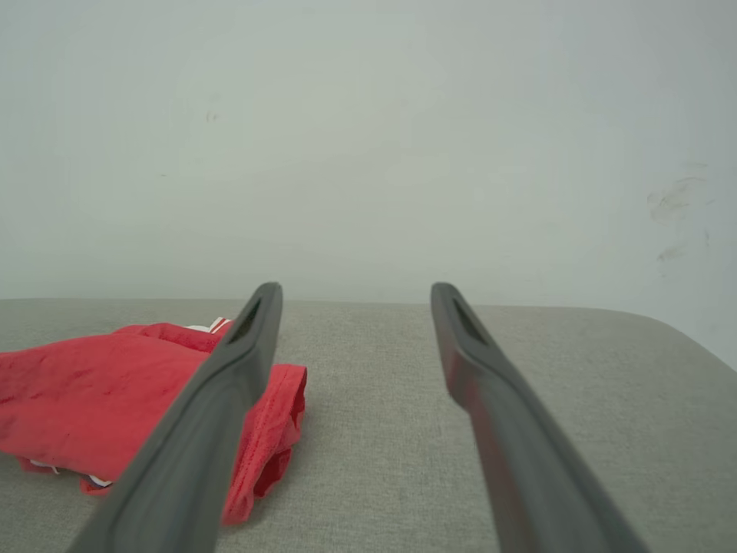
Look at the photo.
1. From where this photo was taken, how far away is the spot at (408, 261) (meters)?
0.649 meters
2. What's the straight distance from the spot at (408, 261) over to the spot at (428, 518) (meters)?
0.454 meters
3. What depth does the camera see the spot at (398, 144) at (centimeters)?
57.9 centimeters
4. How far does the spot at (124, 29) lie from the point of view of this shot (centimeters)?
54.1 centimeters
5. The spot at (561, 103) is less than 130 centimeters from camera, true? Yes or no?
yes
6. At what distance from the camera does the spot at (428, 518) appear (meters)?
0.231 meters
